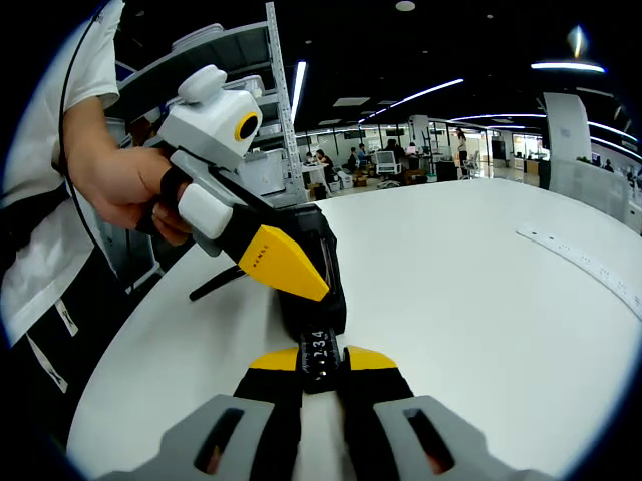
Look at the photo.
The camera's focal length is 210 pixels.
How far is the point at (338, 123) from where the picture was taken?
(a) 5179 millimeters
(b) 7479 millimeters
a
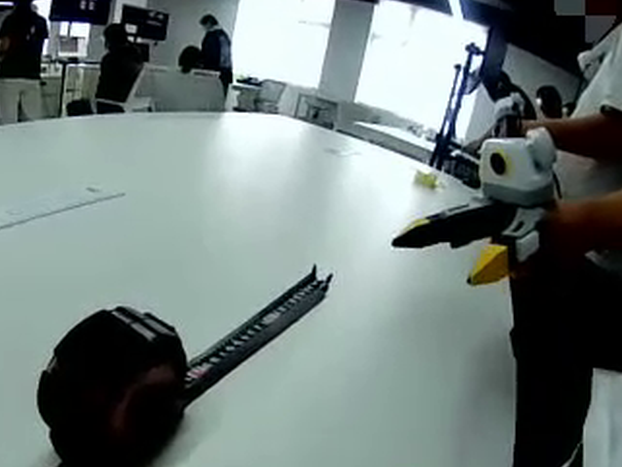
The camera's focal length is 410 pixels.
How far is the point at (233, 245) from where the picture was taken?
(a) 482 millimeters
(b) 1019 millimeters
a
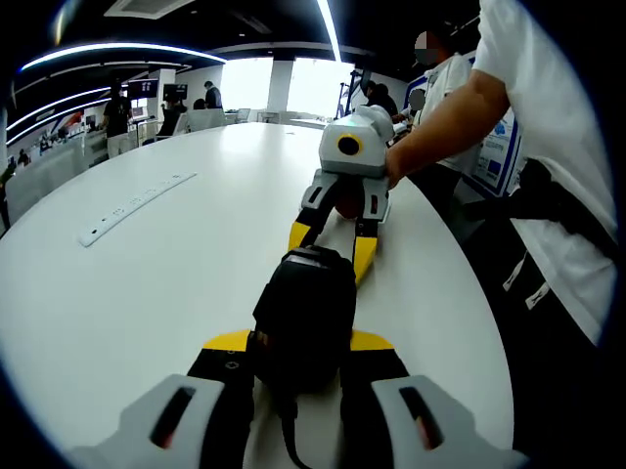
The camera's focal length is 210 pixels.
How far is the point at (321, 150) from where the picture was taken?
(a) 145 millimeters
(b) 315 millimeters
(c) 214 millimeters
c
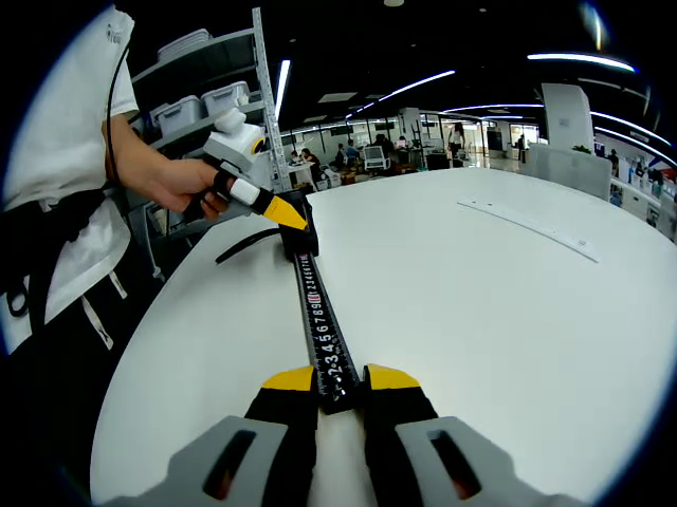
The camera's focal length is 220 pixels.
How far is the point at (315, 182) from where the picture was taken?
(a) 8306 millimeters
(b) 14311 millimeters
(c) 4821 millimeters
c
